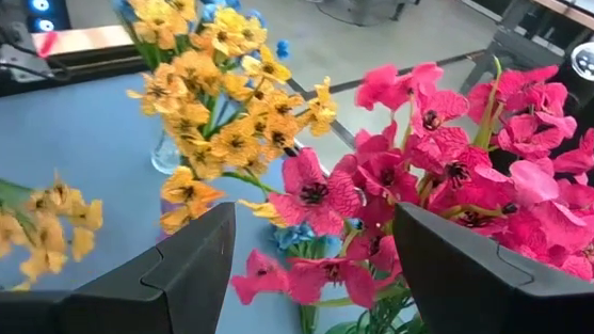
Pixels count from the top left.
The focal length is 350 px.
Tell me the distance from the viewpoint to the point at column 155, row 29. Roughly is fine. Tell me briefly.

The estimated depth of the point at column 155, row 29 from the camera is 24 centimetres.

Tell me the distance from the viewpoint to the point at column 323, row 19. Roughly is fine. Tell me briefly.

The estimated depth of the point at column 323, row 19 from the camera is 315 centimetres.

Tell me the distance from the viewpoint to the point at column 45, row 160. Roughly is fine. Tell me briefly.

The estimated depth of the point at column 45, row 160 from the camera is 48 centimetres.

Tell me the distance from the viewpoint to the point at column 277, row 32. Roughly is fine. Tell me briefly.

The estimated depth of the point at column 277, row 32 from the camera is 275 centimetres.

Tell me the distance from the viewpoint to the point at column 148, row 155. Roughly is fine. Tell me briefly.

The estimated depth of the point at column 148, row 155 from the camera is 54 centimetres.

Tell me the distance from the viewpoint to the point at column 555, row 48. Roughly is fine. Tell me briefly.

The estimated depth of the point at column 555, row 48 from the camera is 245 centimetres.

